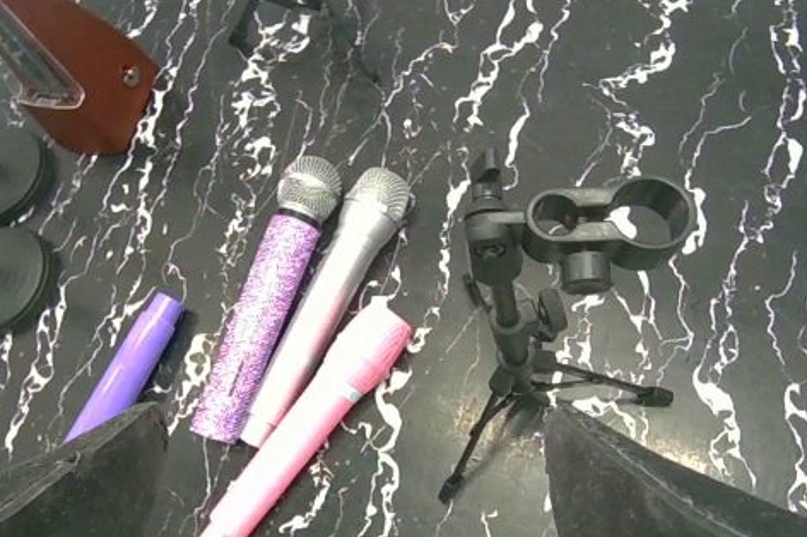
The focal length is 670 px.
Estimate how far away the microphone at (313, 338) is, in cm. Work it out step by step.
True size ≈ 21.7 cm
Endpoints: (271, 431), (390, 172)
Size in pixels = √((390 - 271)² + (431 - 172)²) = 285 px
Depth = focal length × true size / size in pixels = 670 × 21.7 / 285 = 51.0 cm
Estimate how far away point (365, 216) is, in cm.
50.9
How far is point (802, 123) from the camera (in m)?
0.480
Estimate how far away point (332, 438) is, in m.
0.508
